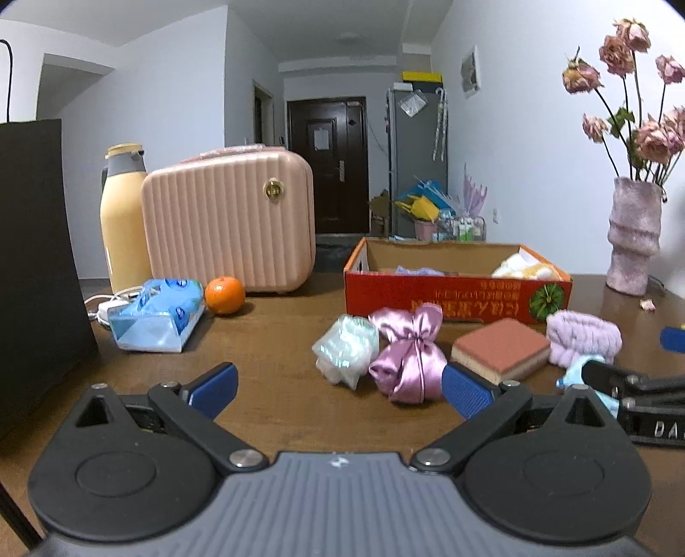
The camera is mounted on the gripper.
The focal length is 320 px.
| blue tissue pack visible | True |
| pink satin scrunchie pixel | 407,356 |
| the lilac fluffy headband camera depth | 10.7 inches |
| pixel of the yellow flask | 122,214 |
